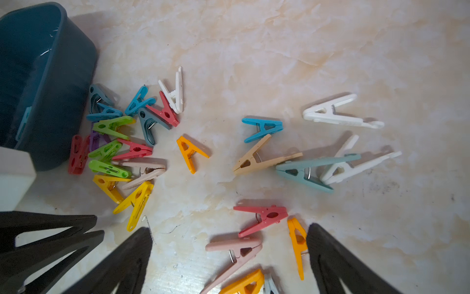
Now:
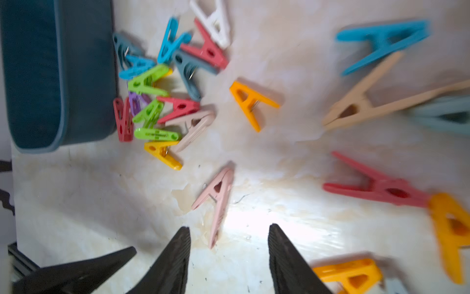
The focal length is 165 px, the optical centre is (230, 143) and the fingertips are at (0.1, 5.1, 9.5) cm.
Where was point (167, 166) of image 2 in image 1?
[111, 199]
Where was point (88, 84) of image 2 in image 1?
[54, 120]
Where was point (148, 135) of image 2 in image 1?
[101, 168]
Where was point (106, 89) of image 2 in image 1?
[69, 125]
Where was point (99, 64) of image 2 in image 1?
[70, 105]
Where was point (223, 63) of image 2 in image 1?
[175, 122]
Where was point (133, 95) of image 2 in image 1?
[95, 134]
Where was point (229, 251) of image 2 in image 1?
[157, 282]
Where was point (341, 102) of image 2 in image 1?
[242, 158]
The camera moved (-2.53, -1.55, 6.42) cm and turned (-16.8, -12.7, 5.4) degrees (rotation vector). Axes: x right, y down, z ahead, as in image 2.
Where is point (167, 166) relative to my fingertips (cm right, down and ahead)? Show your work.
In image 1: (111, 199)
Lens distortion: small, but non-square pixels can throw off triangulation
Estimated depth: about 20.6 cm
Right of the camera: about -7.9 cm
Down from the camera: about 2.6 cm
From the fingertips = (right, down, depth) - fingertips = (-7.9, 2.6, 20.6) - (0.1, 5.1, 9.5) = (-8.0, -2.5, 11.1) cm
Would the fingertips close on that exact spot? no
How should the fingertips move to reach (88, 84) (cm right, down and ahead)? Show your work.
In image 1: (54, 120)
Lens distortion: small
Without the rotation = (54, 120) rotated by (16.8, 12.7, -5.4) degrees = (107, 90)
Disparity in x = 107 - 88 = 19 px
Pixels from centre = 107 - 230 = -123 px
Depth = (focal length * move right - pixels from centre * move ahead) / disparity = (165 * (-2.53) - (-123) * 6.42) / 19 = (-417.45 - (-789.66)) / 19 = 372.21 / 19 = 19.6 cm
Right of the camera: about -17.0 cm
Down from the camera: about -6.6 cm
From the fingertips = (right, down, depth) - fingertips = (-17.0, -6.6, 19.6) - (0.1, 5.1, 9.5) = (-17.1, -11.7, 10.1) cm
Would the fingertips close on that exact spot? no
